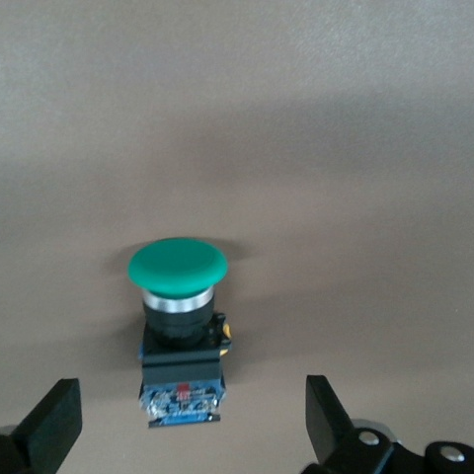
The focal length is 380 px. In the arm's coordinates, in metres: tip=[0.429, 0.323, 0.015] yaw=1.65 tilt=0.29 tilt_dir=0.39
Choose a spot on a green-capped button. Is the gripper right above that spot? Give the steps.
Green-capped button: at (175, 269)
Where the gripper would land: (195, 385)
Offset right in the image ≈ -0.005 m
Offset up in the image ≈ 0.055 m
Image right, in the arm's axes = (cos(yaw), sin(yaw)) = (cos(1.65), sin(1.65)) = (-0.079, 0.997)
Image up, in the arm's axes = (-sin(yaw), cos(yaw)) = (-0.997, -0.079)
Move = offset right × image right + offset up × image up = -0.005 × (-0.079, 0.997) + 0.055 × (-0.997, -0.079) = (-0.054, -0.009) m
Target = tip + move = (0.429, 0.323) + (-0.054, -0.009) = (0.375, 0.314) m
Distance to move = √((-0.054)² + (-0.009)²) = 0.055 m
Lined up (within 0.02 m)? 0.055 ≥ 0.02, so no
